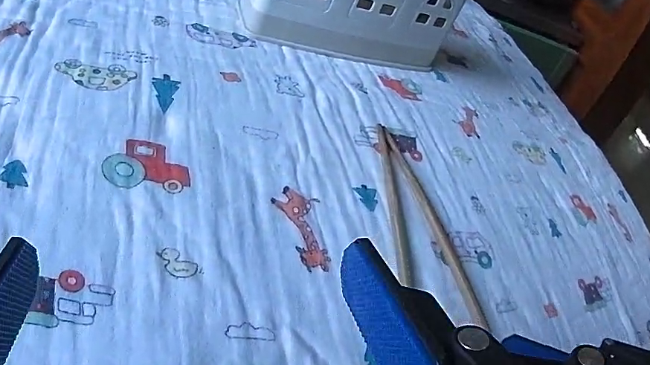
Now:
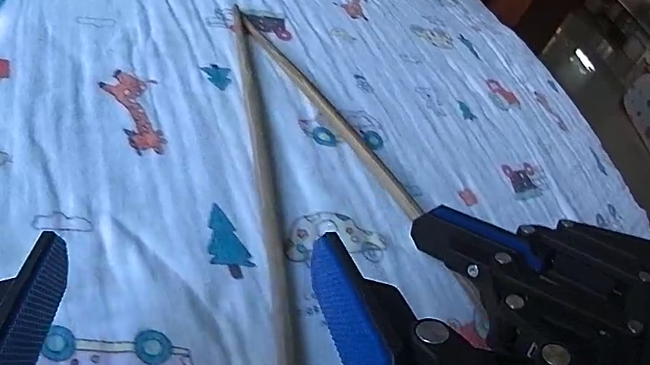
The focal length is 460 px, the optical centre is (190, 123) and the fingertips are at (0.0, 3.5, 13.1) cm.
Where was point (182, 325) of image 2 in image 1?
out of view
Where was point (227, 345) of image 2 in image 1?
out of view
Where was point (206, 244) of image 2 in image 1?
[362, 354]
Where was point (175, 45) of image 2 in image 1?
[331, 163]
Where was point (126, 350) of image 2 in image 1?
out of view
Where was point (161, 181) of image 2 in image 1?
[327, 297]
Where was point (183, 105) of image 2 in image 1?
[342, 226]
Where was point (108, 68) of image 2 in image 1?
[277, 184]
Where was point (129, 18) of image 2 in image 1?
[289, 132]
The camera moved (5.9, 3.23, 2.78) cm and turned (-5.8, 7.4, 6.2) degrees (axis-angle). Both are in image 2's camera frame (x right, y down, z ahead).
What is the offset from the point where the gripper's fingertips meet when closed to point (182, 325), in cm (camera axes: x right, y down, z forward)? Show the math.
Same point in image 1: out of view, so can't triangulate
Estimated depth ≈ 14.9 cm
Right of the camera ≈ -0.3 cm
Down from the camera ≈ 7.1 cm
From the fingertips = (right, down, depth) − fingertips = (-0.3, 7.1, 14.9) − (0.0, 3.5, 13.1) = (-0.3, 3.6, 1.8) cm
Is that point where the fingertips would close? no
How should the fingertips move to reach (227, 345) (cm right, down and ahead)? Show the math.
Same point in image 1: out of view, so can't triangulate
Estimated depth ≈ 14.8 cm
Right of the camera ≈ 1.3 cm
Down from the camera ≈ 7.8 cm
From the fingertips = (right, down, depth) − fingertips = (1.3, 7.8, 14.8) − (0.0, 3.5, 13.1) = (1.3, 4.3, 1.7) cm
Is that point where the fingertips would close? no
